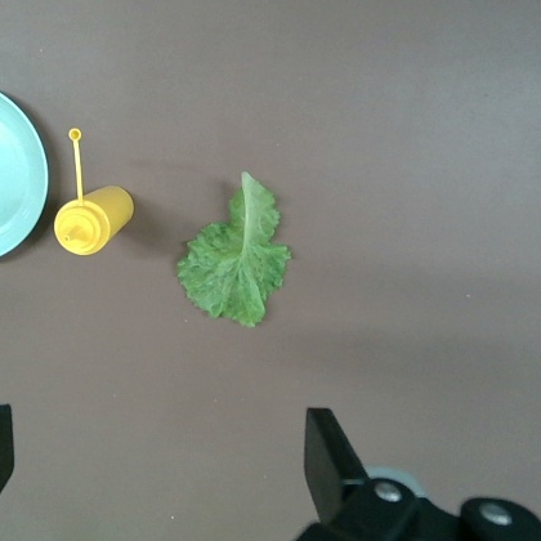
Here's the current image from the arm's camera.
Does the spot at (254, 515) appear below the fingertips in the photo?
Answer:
Yes.
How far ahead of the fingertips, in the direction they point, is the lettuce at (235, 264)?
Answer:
Roughly 38.3 cm.
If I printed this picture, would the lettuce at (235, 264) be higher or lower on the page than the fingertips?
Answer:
In the picture, the lettuce at (235, 264) appears higher than the fingertips.
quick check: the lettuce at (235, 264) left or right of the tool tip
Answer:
Pretty sure it's right.
